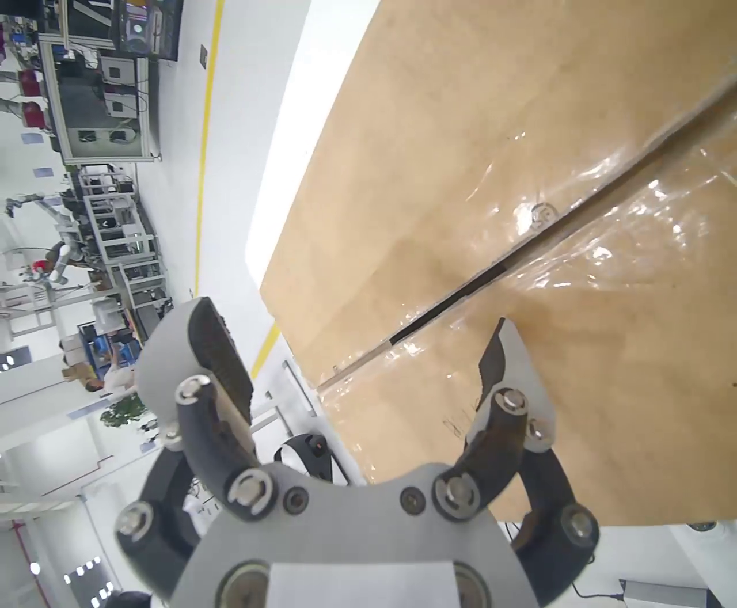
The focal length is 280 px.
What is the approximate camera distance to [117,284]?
4351mm

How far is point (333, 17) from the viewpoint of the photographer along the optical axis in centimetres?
30.4

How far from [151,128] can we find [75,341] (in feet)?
13.115

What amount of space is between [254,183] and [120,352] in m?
4.928

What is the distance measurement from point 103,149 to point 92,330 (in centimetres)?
347.8

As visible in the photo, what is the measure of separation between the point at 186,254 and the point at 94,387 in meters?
3.499

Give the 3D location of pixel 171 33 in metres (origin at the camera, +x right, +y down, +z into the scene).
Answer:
(-1.378, -2.014, 1.824)

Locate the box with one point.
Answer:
(460, 144)

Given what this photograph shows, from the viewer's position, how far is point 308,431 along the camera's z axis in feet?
7.364

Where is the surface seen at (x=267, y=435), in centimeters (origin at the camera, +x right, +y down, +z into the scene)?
(-100.7, 142.1, 300.1)

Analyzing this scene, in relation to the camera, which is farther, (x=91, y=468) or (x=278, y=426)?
(x=91, y=468)

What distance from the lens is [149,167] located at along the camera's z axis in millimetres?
3319

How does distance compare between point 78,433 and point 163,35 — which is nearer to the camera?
point 163,35

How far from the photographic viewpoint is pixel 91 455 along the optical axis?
516.4 centimetres

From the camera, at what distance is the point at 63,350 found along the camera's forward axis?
4319 millimetres

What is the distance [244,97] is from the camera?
5.064 feet

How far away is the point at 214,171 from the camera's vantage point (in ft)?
6.795

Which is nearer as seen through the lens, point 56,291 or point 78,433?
point 56,291
